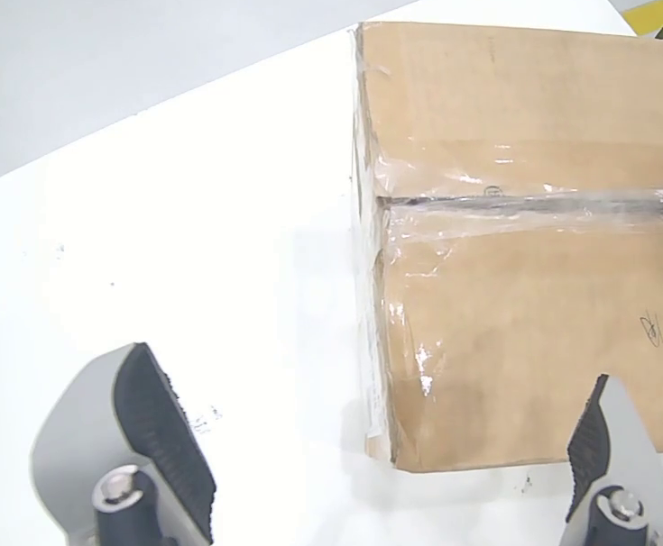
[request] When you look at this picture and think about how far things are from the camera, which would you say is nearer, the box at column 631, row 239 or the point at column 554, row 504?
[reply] the box at column 631, row 239
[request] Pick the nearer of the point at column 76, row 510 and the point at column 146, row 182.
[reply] the point at column 76, row 510
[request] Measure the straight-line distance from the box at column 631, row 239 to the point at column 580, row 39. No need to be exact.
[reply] 5 inches
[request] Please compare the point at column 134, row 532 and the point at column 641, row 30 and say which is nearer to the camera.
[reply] the point at column 134, row 532
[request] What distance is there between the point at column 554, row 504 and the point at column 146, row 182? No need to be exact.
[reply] 17 inches
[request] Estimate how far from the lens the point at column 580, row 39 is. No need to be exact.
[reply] 10 inches
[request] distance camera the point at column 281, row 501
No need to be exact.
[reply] 12 inches
